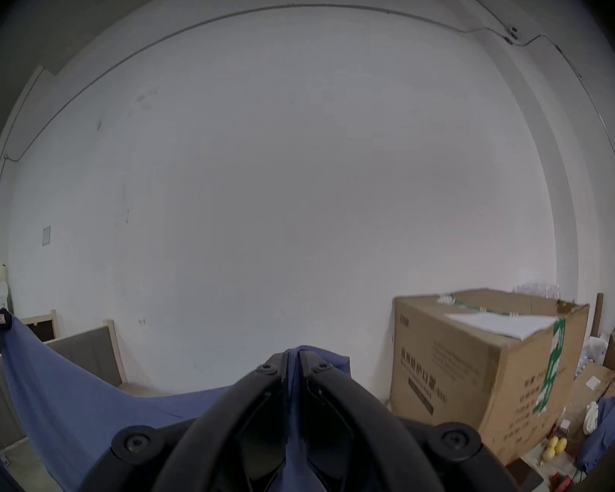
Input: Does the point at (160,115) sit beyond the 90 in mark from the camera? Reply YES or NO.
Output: NO
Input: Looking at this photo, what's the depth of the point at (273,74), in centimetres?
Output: 96.6 cm
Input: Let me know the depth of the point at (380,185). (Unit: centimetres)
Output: 90.3 cm
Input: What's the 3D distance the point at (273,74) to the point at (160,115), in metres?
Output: 0.715 m
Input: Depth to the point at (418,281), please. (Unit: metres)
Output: 0.872 m
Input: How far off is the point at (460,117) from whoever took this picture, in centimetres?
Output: 91.6 cm
